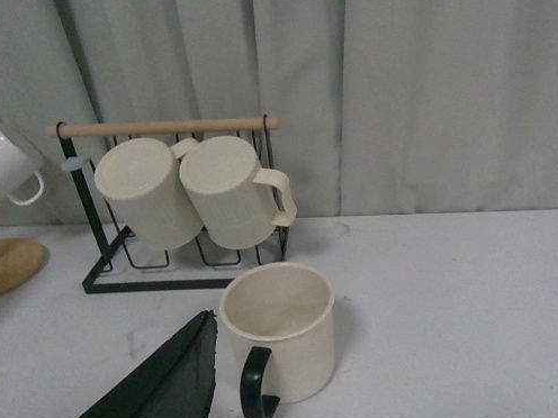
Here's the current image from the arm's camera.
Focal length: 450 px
Is the target, the cup at (275, 309), left or right of where the fingers are? Tell me briefly.
=> Left.
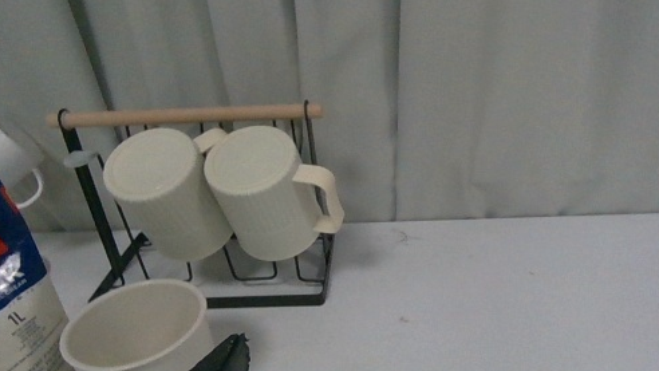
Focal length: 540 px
Is the target, the small white mug at (154, 170), left or right of where the fingers are? Tell me briefly.
=> Left.
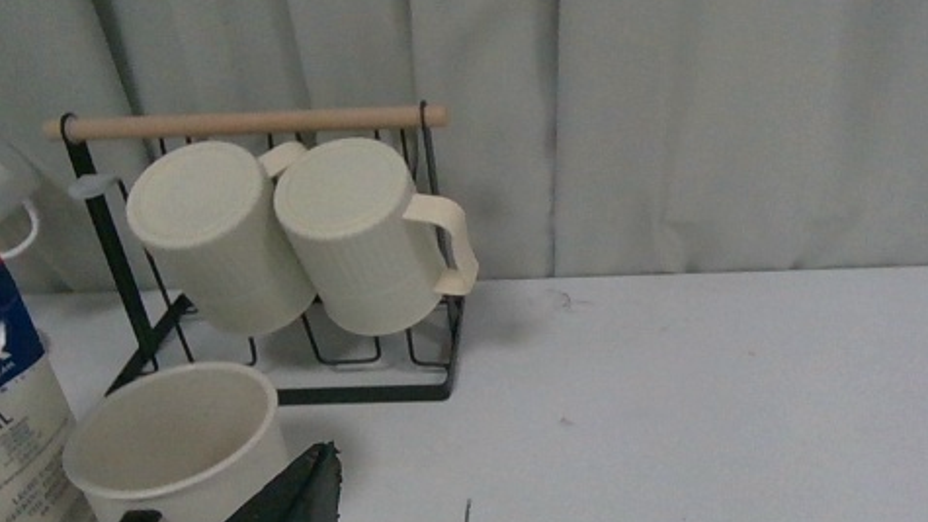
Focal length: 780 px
Is the target, the cup at (354, 216), left or right of where the fingers are? Tell me briefly.
=> Left.
